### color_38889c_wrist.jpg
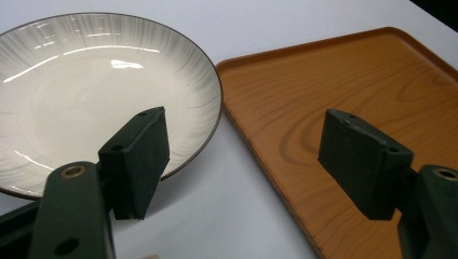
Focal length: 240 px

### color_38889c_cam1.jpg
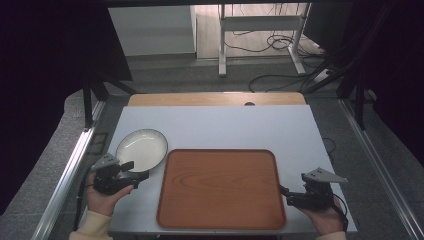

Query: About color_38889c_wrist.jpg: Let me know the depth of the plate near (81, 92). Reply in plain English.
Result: The plate near (81, 92) has a depth from the camera of 19.8 centimeters.
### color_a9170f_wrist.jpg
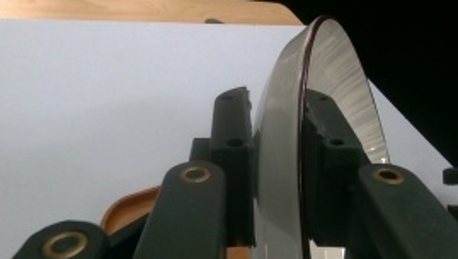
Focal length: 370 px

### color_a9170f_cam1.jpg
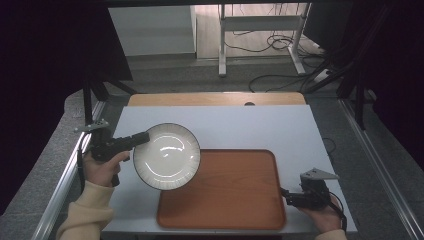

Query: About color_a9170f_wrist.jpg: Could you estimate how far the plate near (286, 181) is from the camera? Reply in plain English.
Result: The camera sees the plate near (286, 181) at a depth of 8.7 centimeters.
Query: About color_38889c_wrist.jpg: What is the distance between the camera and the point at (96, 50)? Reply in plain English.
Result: The camera is separated from the point at (96, 50) by 22.3 centimeters.
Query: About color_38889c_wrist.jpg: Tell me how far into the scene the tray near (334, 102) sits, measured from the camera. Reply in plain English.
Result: The z-distance from the camera to the tray near (334, 102) is 27.0 centimeters.
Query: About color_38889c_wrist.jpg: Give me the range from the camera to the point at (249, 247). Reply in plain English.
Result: The scene depth at the point at (249, 247) is 16.4 centimeters.
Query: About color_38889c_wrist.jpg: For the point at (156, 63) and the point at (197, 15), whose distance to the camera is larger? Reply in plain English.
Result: Between the point at (156, 63) and the point at (197, 15), the one lying at greater depth is the point at (197, 15).
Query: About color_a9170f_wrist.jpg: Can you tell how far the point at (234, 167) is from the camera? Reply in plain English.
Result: The point at (234, 167) appears at a camera distance of 8.5 centimeters.
